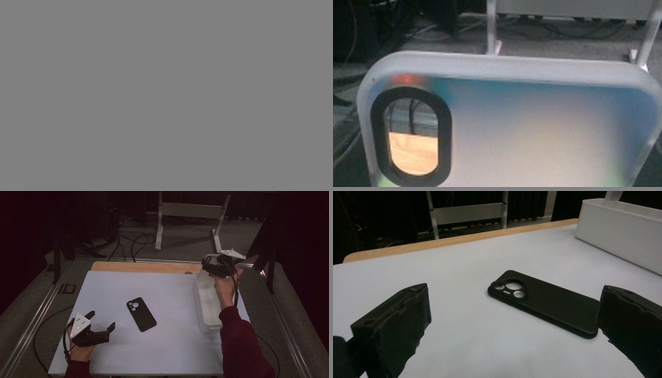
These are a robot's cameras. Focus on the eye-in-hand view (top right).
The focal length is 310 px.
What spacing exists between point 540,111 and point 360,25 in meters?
1.501

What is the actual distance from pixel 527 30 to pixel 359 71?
1.023 m

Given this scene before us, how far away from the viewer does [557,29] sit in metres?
1.999

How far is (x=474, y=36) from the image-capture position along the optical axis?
1938 millimetres

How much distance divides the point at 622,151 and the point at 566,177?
0.046ft

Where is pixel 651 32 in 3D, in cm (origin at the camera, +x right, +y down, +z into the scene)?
(69.0, -27.3, 150.9)

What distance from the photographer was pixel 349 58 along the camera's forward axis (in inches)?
59.34

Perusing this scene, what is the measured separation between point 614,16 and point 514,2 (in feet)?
1.552

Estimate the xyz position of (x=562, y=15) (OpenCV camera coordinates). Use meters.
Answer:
(0.306, -0.377, 1.578)

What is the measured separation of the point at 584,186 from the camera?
0.078m

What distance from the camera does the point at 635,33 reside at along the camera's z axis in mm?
1950

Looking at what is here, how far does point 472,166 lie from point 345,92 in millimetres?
1636

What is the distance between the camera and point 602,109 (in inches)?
2.65

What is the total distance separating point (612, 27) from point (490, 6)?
855mm

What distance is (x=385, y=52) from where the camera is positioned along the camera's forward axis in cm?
165.8

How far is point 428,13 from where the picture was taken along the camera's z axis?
6.216ft

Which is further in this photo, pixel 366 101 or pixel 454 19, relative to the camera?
pixel 454 19

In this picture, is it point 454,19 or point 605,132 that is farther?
point 454,19

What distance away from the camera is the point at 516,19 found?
2.105 metres

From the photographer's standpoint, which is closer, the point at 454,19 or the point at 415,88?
the point at 415,88

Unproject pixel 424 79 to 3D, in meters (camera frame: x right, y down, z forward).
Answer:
(-0.015, -0.003, 0.061)
